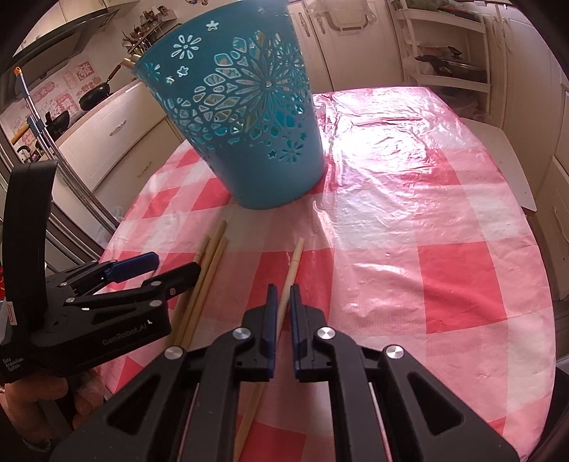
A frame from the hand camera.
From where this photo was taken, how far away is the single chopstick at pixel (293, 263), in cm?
The camera is 14.6 cm from the single chopstick at pixel (293, 263).

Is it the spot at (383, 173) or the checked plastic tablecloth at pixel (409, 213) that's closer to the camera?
The checked plastic tablecloth at pixel (409, 213) is closer to the camera.

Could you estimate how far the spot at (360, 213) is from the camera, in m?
I'd say 0.154 m.

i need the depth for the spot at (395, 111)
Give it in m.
It's 0.229 m away.

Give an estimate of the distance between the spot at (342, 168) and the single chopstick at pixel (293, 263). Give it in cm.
Around 10.5 cm.

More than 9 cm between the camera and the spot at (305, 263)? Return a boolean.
True

